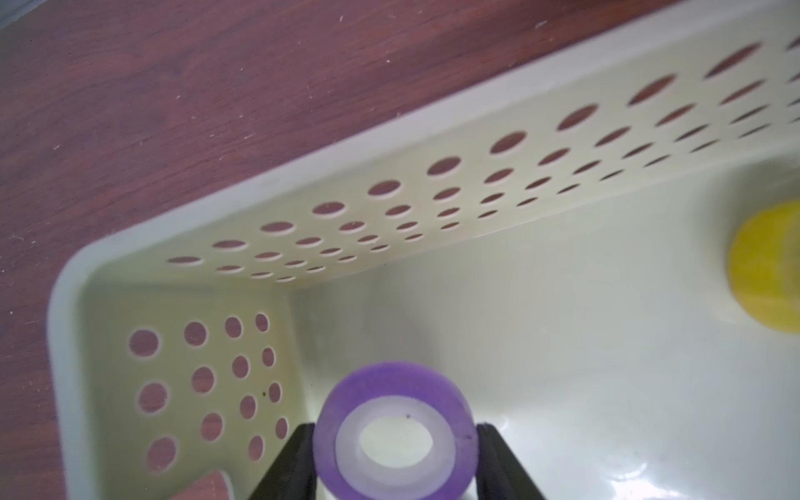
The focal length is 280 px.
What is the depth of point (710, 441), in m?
0.112
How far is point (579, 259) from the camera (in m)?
0.124
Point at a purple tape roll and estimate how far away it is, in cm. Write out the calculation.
Location: (396, 388)
Opposite edges: (314, 430), (476, 430)
Span in the image = 476 - 314 = 162 px
Real span ≈ 4.6 cm
Distance from the camera = focal length * real span / span in the image = 280 * 4.6 / 162 = 8.0 cm
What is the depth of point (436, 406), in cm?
8.0
